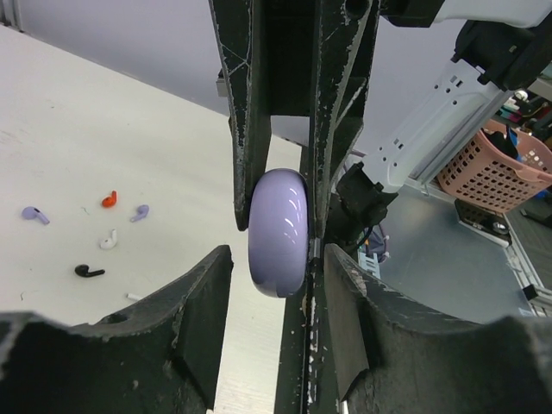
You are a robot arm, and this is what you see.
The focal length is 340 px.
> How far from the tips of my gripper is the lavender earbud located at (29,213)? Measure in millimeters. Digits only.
418
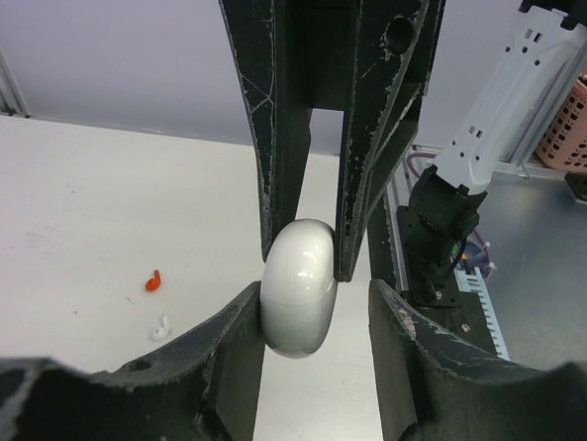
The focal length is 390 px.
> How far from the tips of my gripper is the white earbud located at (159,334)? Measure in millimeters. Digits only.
353
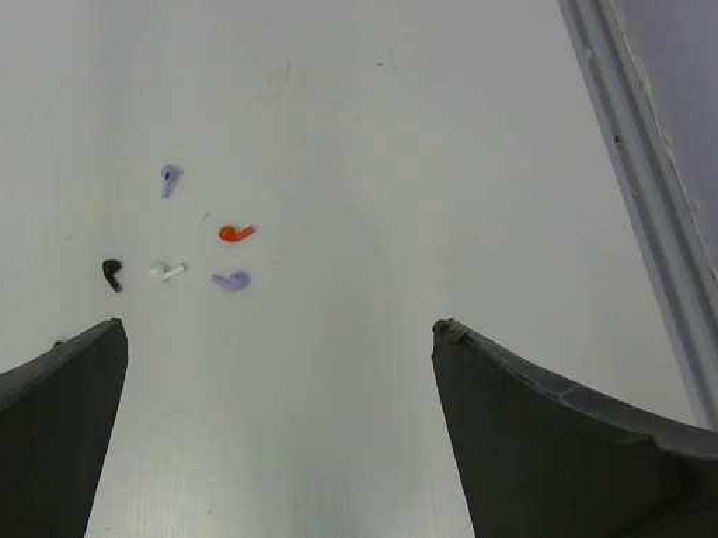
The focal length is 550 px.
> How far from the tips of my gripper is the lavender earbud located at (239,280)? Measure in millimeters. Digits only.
332
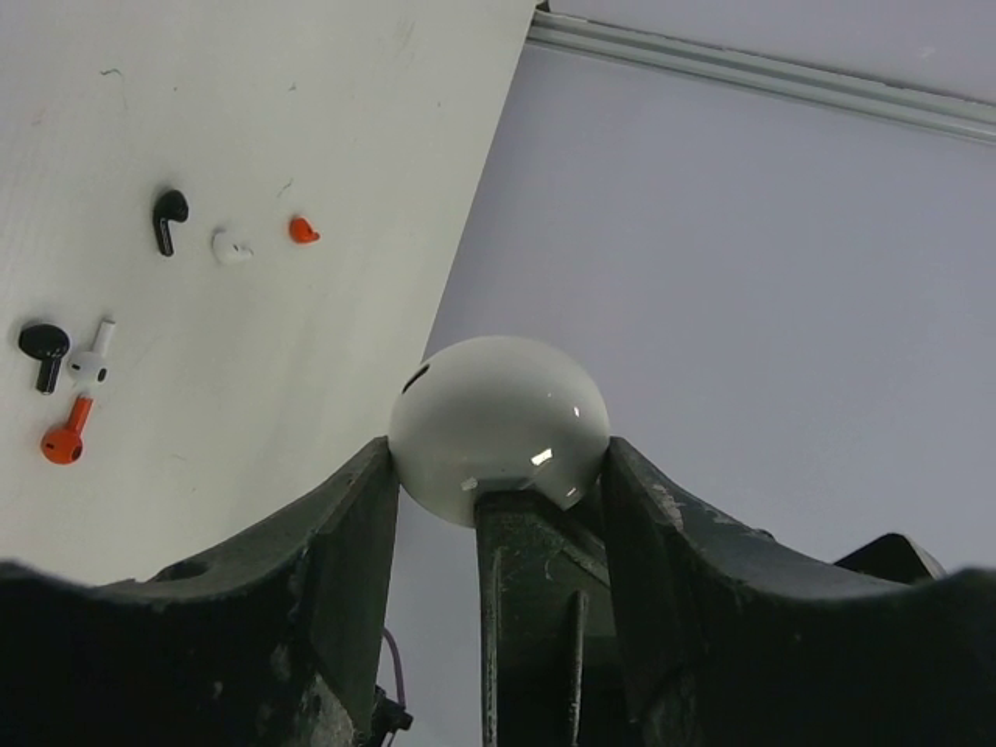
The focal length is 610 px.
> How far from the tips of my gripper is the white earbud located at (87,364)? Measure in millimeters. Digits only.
228
